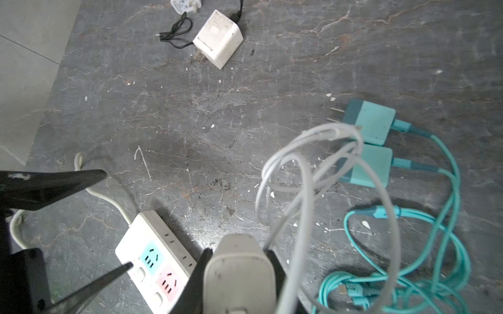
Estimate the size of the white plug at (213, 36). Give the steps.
Real span ~ 5.7 cm
Edges: (202, 28), (233, 51)
Span in pixels = sqrt((233 - 202)**2 + (51 - 28)**2) = 39 px
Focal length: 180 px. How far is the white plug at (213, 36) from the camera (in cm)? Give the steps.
Distance = focal length * real span / span in pixels = 180 * 5.7 / 39 = 26.3 cm
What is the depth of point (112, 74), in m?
0.374
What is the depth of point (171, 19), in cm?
33.5
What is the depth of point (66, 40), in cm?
50.8
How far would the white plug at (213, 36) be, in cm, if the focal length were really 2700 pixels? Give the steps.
Distance = focal length * real span / span in pixels = 2700 * 5.7 / 39 = 394.6 cm
